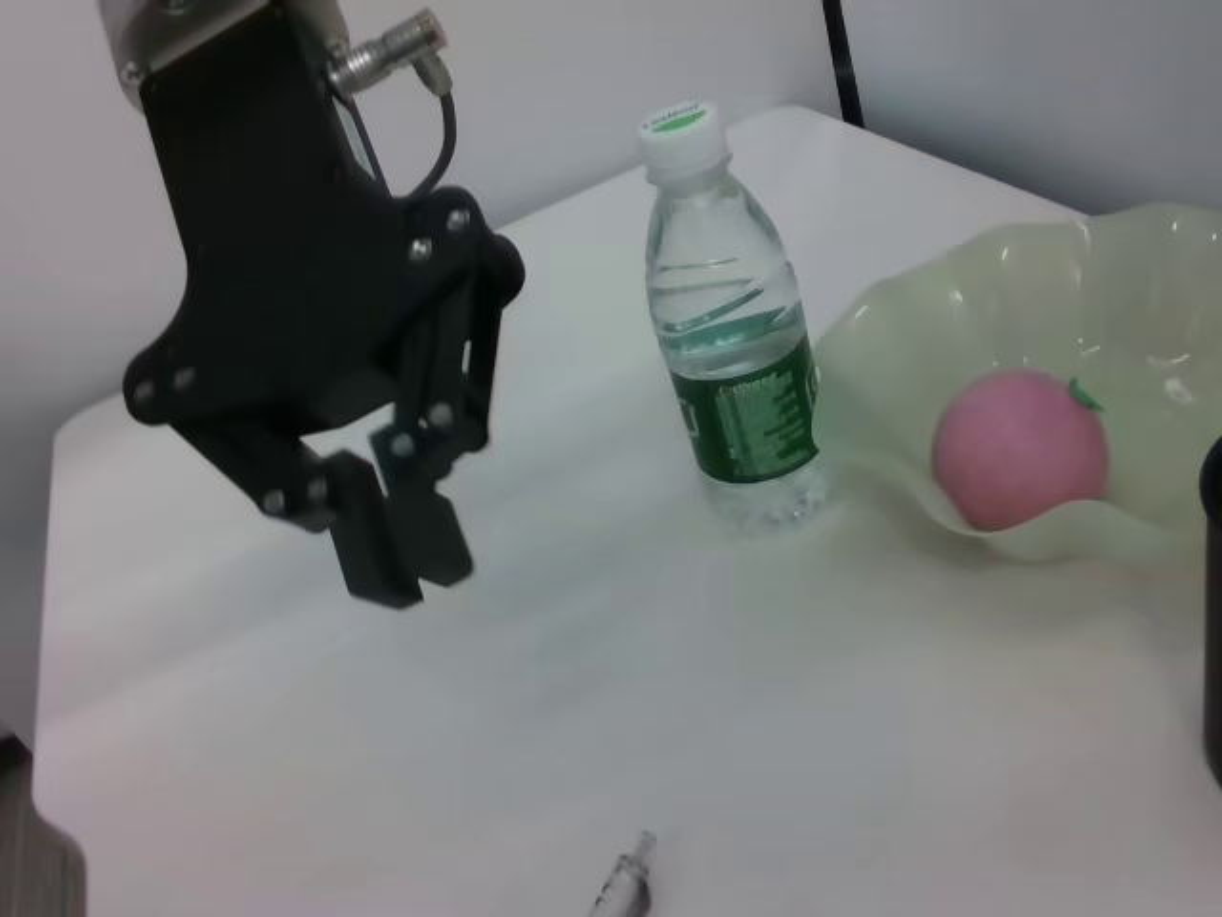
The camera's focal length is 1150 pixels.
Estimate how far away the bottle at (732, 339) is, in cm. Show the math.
Physical size ≈ 18.0 cm
Edges: (680, 105), (774, 528)
Size in the image = √((774 − 680)² + (528 − 105)²) = 433 px
Depth = focal length × physical size / size in the image = 1150 × 18.0 / 433 = 47.8 cm
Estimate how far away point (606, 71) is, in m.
0.845
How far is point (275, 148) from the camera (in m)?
0.293
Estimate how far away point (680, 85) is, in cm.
86.9
